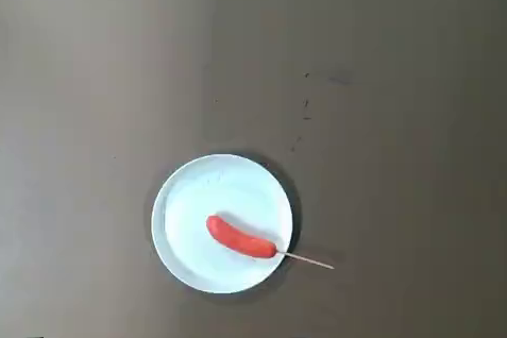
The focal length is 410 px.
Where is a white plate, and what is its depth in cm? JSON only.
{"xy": [231, 186], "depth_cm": 54.5}
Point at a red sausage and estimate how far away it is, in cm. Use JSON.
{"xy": [240, 241], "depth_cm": 52.8}
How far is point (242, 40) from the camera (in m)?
0.53
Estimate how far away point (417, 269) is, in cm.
55.1
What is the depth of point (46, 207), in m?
0.56
